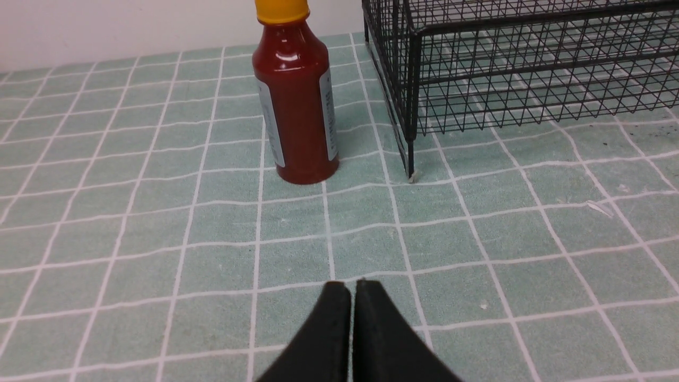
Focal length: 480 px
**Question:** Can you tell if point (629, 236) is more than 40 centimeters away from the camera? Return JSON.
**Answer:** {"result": false}

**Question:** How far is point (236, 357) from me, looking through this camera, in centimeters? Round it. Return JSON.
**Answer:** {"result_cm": 26}

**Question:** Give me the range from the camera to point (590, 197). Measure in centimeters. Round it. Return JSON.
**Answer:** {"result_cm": 33}

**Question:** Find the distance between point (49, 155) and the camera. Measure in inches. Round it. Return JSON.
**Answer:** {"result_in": 16}

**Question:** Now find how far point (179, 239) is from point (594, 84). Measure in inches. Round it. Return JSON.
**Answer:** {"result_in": 15}

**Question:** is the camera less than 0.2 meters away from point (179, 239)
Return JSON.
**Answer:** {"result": false}

